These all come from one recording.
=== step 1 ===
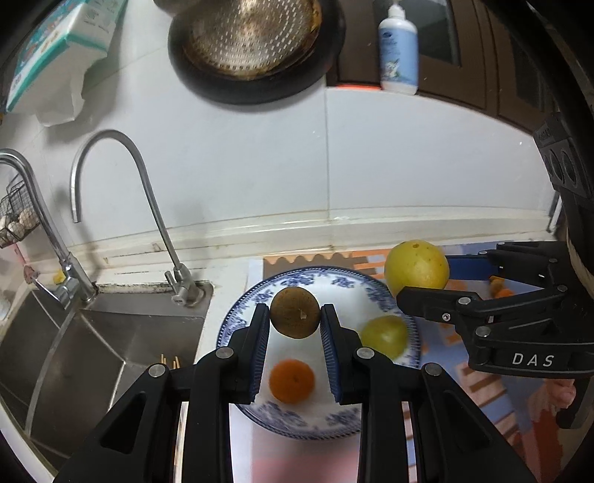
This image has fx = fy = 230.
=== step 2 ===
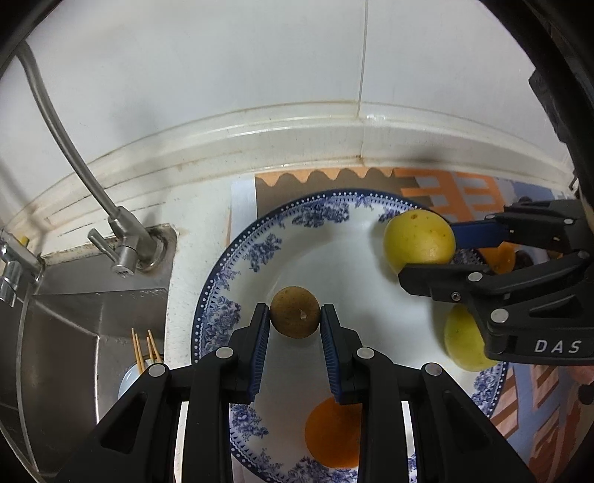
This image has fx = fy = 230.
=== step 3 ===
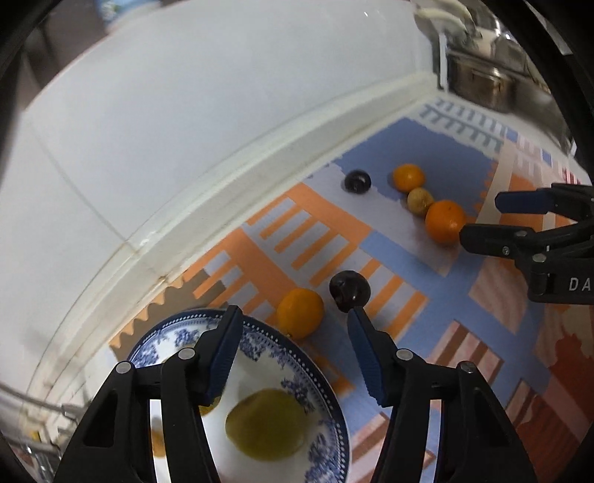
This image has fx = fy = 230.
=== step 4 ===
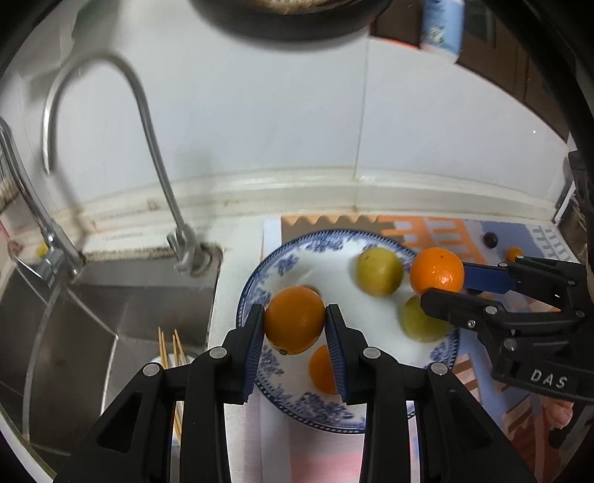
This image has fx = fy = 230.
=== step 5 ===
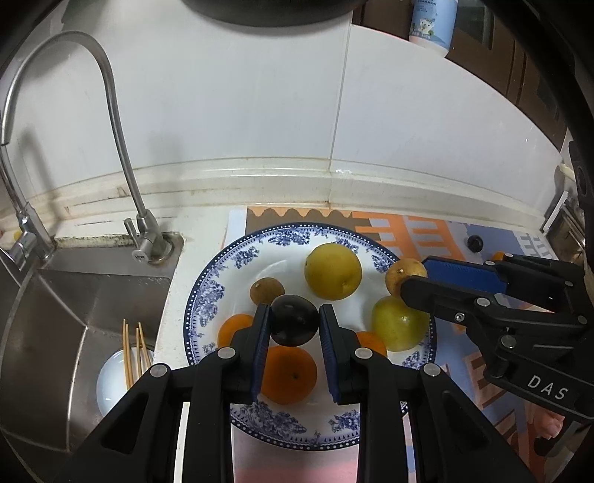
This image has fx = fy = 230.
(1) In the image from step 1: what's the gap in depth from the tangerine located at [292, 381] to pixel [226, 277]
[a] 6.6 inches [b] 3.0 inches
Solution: a
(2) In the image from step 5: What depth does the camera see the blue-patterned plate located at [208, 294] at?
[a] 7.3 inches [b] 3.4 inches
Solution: a
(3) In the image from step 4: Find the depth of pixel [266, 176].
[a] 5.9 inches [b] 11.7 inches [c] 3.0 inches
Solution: b
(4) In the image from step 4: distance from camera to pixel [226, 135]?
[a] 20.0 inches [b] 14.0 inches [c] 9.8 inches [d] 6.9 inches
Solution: c
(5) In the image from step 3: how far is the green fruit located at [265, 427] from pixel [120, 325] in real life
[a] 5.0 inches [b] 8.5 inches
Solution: b
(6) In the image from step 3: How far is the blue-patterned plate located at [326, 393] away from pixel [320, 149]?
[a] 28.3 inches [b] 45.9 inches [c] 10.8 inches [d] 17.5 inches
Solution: c
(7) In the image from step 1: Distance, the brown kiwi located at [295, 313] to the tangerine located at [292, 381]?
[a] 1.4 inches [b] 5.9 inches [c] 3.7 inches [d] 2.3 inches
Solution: c
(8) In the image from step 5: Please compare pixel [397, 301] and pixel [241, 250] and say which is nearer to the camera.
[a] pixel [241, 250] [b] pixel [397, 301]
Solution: b
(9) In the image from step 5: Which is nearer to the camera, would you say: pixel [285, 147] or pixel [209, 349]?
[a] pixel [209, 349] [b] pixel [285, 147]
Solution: a
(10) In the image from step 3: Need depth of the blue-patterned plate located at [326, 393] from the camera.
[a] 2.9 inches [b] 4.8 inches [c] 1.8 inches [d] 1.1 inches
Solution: b
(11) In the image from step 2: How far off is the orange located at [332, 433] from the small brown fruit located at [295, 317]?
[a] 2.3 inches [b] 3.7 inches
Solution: a
